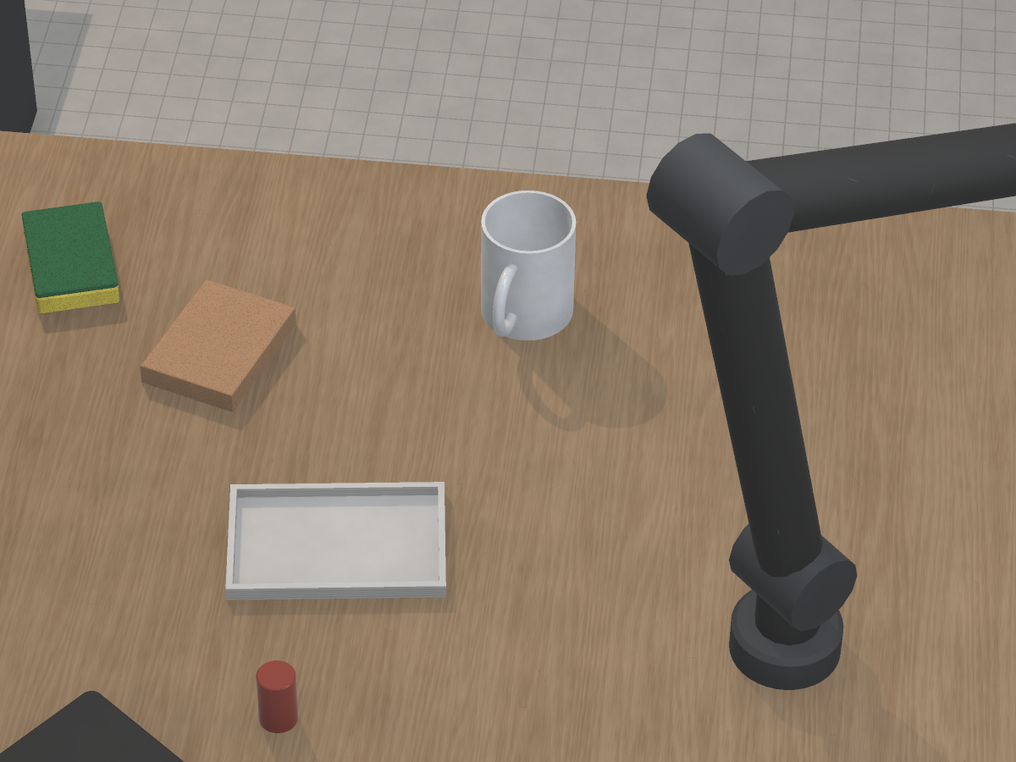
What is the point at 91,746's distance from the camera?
246.9cm

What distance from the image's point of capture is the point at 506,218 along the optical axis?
2798 mm

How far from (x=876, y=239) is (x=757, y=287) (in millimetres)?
719

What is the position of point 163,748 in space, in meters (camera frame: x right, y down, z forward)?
(-0.254, 0.271, 2.468)

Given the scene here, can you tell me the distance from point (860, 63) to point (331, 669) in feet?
7.276

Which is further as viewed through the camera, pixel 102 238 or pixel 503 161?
pixel 503 161

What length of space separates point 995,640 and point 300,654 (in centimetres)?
53.2

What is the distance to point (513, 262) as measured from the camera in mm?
2741

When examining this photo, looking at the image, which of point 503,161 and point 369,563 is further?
point 503,161

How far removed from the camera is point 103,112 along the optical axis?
4480 millimetres

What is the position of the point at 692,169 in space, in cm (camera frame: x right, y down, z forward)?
(11.8, -13.5, 213.8)

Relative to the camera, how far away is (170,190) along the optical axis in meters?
2.931

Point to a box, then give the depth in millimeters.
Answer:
[218,345], 2762 millimeters

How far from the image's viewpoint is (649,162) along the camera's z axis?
4.417 meters

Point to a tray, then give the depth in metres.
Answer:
(336, 541), 2.630 metres

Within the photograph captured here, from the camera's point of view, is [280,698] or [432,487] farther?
[432,487]

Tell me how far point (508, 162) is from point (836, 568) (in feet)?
6.611

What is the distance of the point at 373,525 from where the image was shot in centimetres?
264.3

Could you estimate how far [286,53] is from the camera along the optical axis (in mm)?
4572
